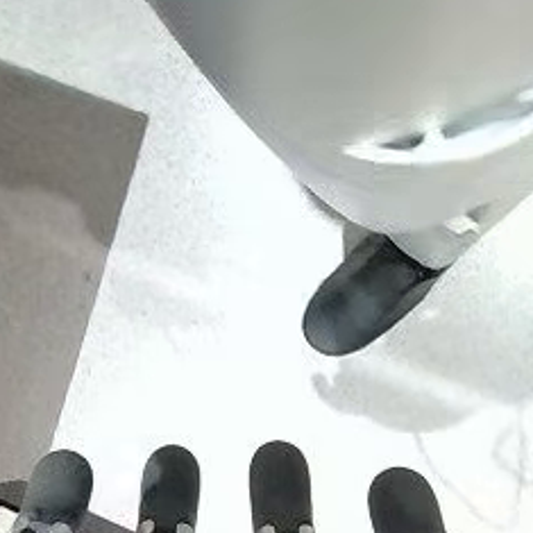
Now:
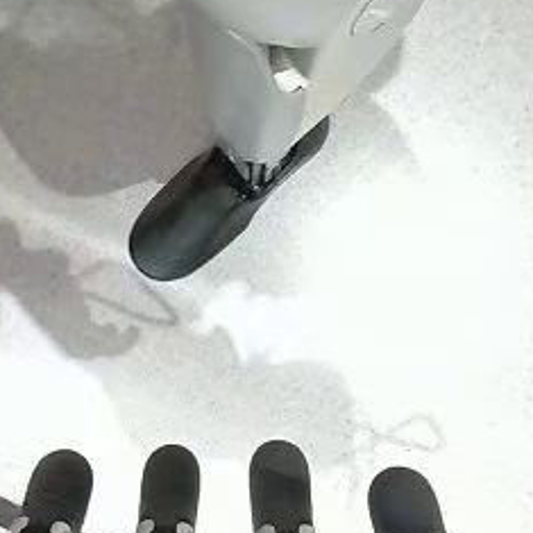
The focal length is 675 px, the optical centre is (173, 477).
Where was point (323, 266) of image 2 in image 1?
[506, 328]
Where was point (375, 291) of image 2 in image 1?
out of view
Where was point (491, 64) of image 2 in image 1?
out of view
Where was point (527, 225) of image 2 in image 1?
out of view
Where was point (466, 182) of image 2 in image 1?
out of view
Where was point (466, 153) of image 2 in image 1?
out of view
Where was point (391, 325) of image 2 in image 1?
out of view
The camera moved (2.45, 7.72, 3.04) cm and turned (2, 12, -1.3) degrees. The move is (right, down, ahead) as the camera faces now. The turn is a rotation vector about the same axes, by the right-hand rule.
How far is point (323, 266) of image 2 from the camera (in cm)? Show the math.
In image 1: (506, 328)
Lens distortion: small
Corrected for the turn = (506, 328) rotated by (-2, -12, 1.3) degrees = (346, 368)
Disparity in y = 368 − 266 = 102 px
Pixels from centre = 368 − 477 = -109 px
Depth = (focal length × move down − pixels from centre × move ahead) / disparity = (675 × 7.72 − (-109) × 3.04) / 102 = (5211 − (-331.36)) / 102 = 5542.36 / 102 = 54.3 cm
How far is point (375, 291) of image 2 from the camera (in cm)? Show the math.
In image 1: out of view, so can't triangulate
Depth by eye ≈ 54.7 cm
